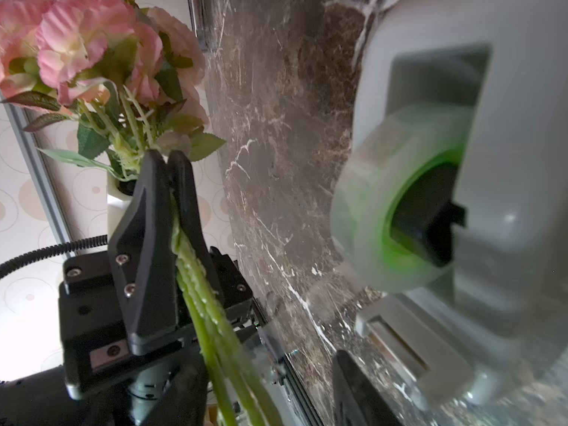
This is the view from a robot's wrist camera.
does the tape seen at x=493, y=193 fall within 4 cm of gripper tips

No

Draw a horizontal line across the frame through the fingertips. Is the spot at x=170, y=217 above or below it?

Above

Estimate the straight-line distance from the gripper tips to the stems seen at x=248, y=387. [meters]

0.011

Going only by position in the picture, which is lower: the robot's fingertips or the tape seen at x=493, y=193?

The robot's fingertips

